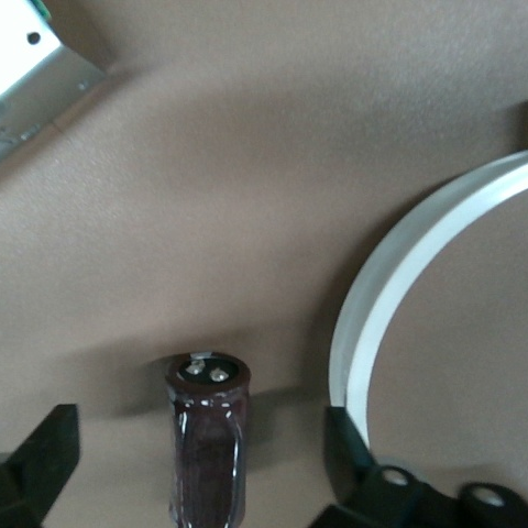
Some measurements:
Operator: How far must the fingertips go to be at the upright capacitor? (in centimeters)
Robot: Roughly 2.2 cm.
